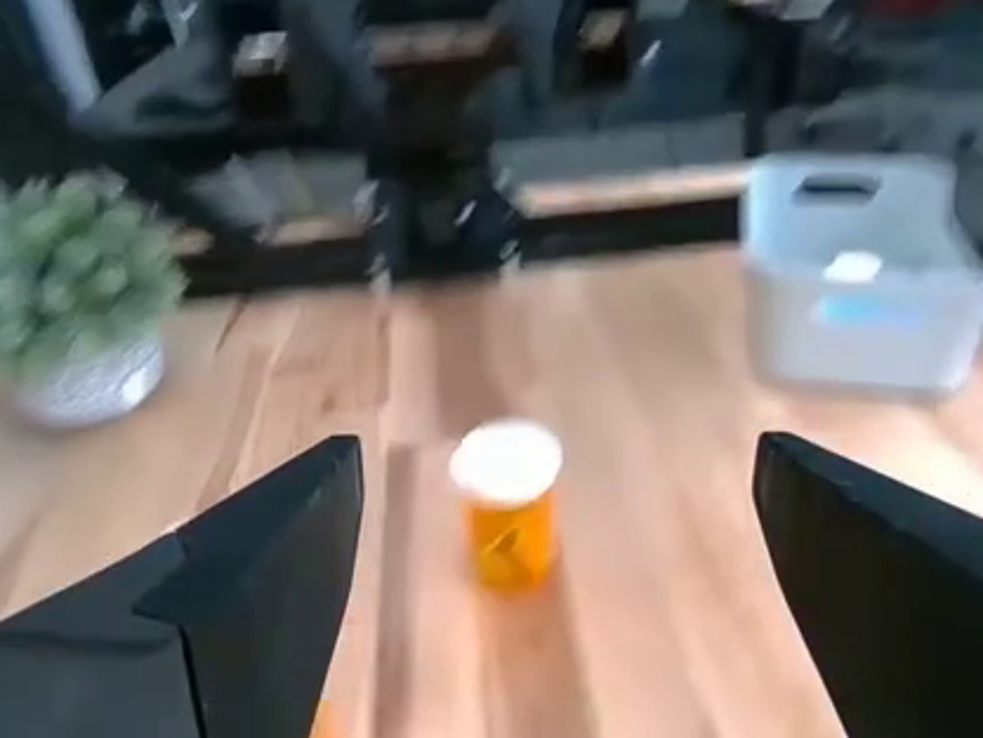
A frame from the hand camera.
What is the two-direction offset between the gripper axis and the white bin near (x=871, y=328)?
right by 0.200 metres, down by 0.095 metres
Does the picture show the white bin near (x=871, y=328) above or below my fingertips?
above
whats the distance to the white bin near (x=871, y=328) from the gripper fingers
about 0.385 metres
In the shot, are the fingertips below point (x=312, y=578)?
no
